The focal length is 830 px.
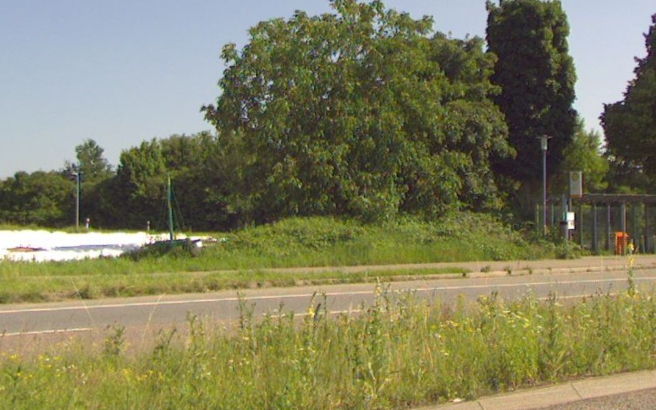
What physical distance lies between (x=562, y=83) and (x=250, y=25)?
61.2 feet

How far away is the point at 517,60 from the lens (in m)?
43.2

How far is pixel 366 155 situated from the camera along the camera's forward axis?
3313 centimetres

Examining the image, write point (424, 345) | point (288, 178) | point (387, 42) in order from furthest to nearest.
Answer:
point (387, 42), point (288, 178), point (424, 345)

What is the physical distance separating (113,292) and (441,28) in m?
28.4

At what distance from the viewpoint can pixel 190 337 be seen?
6.74m

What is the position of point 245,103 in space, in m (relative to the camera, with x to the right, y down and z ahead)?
(-3.87, -4.54, 38.66)

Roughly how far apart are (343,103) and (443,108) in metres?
4.56

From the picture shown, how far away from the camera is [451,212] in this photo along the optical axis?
37.1 meters

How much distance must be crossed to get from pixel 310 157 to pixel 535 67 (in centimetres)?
2158

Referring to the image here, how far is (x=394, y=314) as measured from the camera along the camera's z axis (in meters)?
8.22

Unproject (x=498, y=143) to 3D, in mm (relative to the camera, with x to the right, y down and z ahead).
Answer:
(7973, -2802, 39838)

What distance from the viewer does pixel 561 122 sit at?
44431 millimetres

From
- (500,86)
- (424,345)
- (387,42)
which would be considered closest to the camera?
(424,345)

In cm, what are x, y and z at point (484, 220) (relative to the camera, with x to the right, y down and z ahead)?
(721, 66, 3914)

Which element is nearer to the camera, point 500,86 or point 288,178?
point 288,178

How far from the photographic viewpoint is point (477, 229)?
110ft

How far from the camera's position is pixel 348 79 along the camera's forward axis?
32807 mm

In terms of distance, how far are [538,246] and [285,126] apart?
37.4 ft

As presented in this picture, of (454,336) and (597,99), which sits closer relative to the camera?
(454,336)

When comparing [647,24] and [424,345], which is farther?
[647,24]

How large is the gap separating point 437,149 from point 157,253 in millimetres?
14775

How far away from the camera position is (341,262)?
83.6ft
